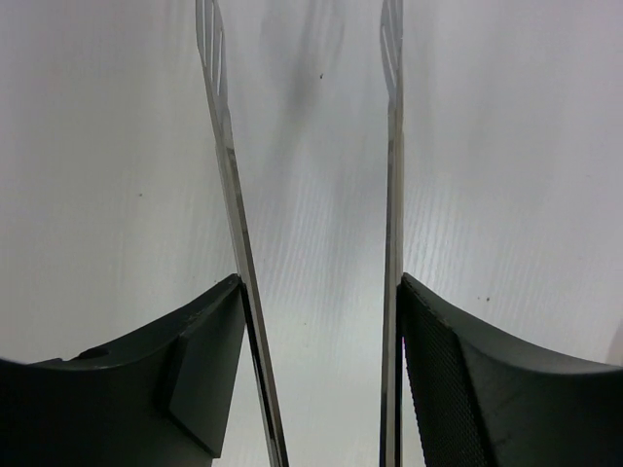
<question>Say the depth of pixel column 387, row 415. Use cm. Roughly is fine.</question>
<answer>Roughly 27 cm.</answer>
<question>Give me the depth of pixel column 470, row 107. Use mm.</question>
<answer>Roughly 245 mm.</answer>
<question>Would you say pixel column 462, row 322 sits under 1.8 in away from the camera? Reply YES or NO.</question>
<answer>NO.</answer>
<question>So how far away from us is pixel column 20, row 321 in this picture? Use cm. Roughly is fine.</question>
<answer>Roughly 25 cm.</answer>
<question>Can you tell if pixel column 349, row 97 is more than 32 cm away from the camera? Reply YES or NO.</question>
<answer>NO.</answer>
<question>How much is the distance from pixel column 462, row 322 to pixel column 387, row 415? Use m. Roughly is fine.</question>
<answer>Roughly 0.21 m.</answer>
